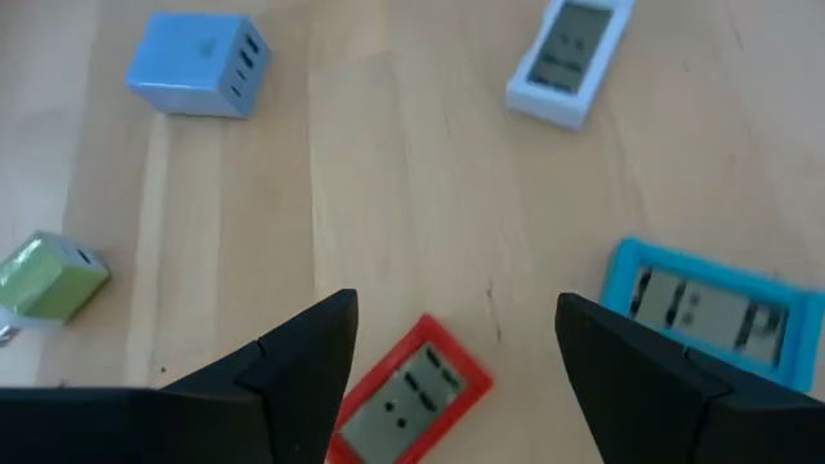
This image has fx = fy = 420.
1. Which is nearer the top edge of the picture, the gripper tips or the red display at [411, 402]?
the gripper tips
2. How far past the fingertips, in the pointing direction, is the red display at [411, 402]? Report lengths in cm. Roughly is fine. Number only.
3
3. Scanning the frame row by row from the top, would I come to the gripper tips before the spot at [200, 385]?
yes
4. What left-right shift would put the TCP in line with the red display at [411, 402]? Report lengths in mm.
left: 12
